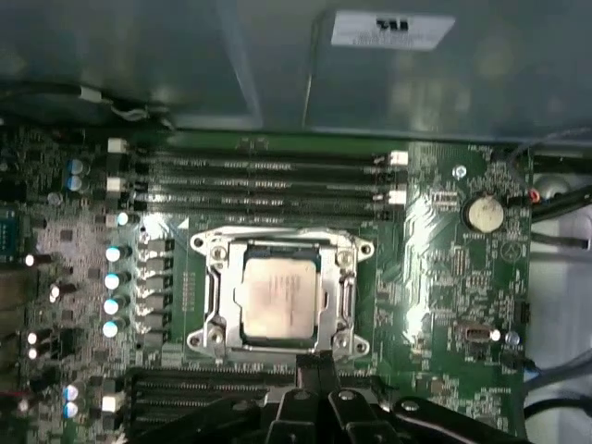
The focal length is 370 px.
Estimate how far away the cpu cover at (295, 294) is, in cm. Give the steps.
Real span ≈ 8.4 cm
Edge pixels: (204, 292), (356, 296)
Apparent span = √((356 - 204)² + (296 - 292)²) = 152 px
Depth = focal length · real span / apparent span = 370 · 8.4 / 152 = 20.4 cm
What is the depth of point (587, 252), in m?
0.23
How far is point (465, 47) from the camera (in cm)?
10.5
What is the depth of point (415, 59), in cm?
11.5
